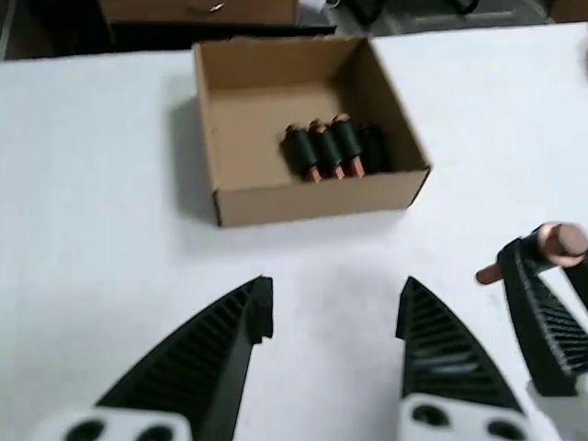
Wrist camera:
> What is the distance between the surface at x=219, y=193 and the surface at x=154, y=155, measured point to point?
Roughly 9.9 cm.
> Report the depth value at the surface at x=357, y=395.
Roughly 25.0 cm.
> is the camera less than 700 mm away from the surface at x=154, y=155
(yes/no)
Yes.
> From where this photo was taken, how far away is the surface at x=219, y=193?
Roughly 26.3 cm.
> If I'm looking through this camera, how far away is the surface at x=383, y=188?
Roughly 29.4 cm.
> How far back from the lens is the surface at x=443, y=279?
Roughly 29.7 cm.
